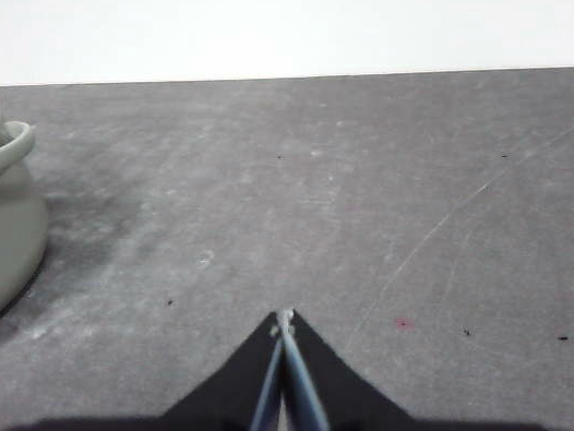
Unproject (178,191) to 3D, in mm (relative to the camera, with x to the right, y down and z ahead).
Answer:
(-107, -24, 483)

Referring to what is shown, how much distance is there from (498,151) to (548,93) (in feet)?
0.60

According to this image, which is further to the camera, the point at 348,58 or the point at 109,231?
the point at 348,58

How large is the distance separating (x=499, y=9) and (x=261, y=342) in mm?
693

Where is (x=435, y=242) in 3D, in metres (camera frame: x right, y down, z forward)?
(0.112, 0.021, 0.372)

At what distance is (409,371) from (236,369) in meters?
0.20

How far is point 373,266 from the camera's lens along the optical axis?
0.35 meters

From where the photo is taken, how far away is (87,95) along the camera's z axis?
781 millimetres

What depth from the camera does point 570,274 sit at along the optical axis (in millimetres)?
329

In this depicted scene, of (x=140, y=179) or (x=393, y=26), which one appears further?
(x=393, y=26)

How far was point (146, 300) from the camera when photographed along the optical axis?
0.35 m

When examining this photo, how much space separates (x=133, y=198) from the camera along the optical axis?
47.9 centimetres

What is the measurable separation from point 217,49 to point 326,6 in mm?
179

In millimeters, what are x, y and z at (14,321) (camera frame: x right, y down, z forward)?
(-189, 73, 340)

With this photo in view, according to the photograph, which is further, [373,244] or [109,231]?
[109,231]

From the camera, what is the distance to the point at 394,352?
0.29 meters

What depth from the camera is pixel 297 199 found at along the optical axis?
0.45m

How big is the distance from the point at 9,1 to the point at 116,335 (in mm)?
706

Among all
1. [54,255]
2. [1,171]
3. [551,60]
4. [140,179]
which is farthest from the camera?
[551,60]

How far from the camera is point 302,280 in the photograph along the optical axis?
1.144 ft

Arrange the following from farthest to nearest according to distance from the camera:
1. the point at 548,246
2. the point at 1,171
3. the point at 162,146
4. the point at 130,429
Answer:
1. the point at 162,146
2. the point at 548,246
3. the point at 1,171
4. the point at 130,429

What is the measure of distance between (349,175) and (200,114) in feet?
0.90

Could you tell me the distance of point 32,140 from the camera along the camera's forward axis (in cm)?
30.3
